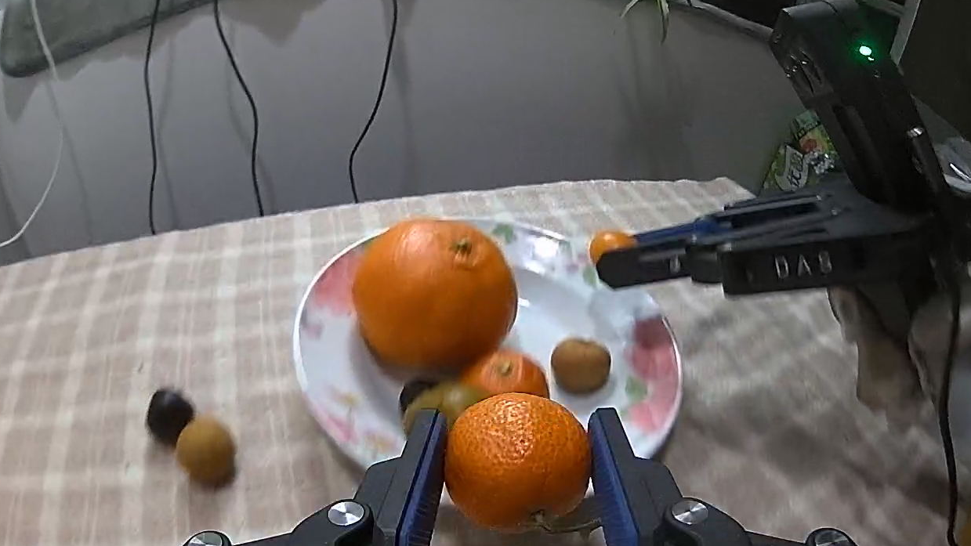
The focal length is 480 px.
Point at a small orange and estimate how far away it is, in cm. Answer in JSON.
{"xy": [508, 370], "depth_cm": 18.8}
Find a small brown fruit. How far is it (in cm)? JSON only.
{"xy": [581, 363], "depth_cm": 21.8}
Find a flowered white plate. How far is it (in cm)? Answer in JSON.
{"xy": [351, 391], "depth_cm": 18.5}
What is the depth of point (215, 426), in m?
0.161
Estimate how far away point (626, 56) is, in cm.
54.4
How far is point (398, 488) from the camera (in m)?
0.085
